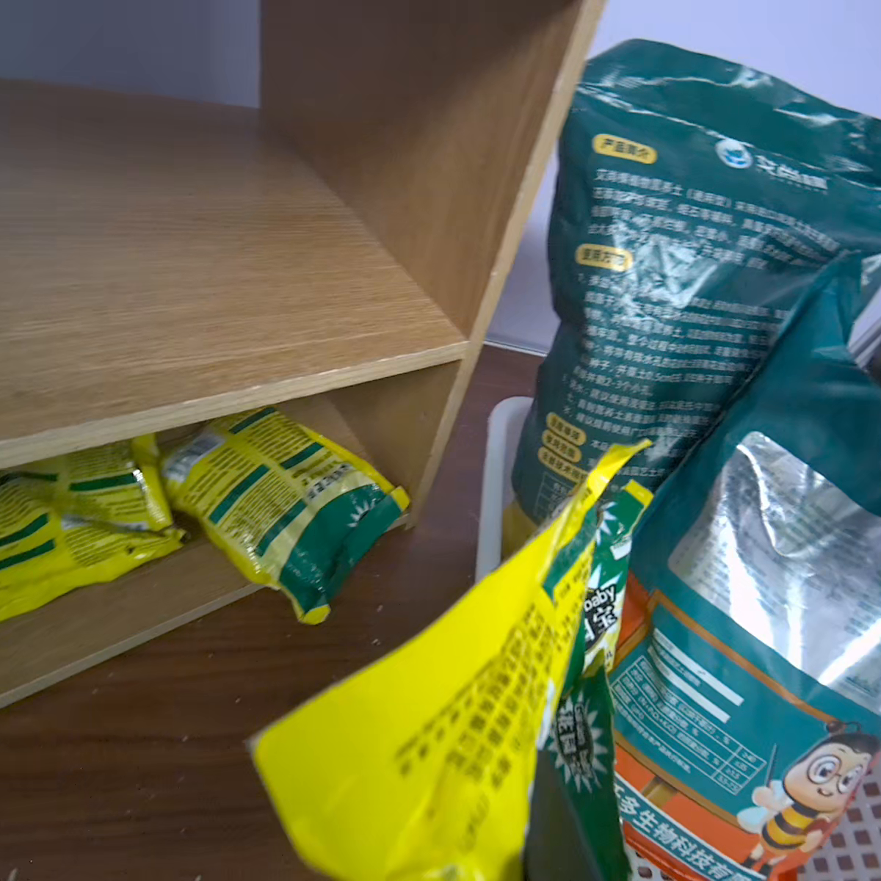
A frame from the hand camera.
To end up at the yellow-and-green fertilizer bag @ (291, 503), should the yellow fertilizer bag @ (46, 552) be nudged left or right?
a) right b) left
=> a)
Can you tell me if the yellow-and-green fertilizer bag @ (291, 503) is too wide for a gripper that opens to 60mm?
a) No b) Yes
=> b)
